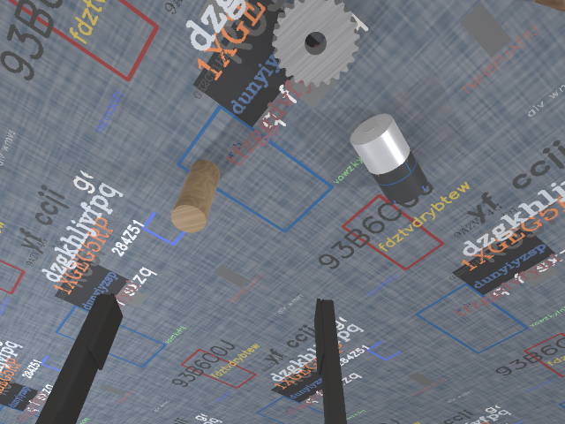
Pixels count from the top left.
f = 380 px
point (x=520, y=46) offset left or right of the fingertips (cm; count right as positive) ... +17.5
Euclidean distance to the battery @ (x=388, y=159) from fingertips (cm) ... 17.9
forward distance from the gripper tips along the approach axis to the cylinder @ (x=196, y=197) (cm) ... 13.2
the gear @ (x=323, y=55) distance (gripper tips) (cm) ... 17.7
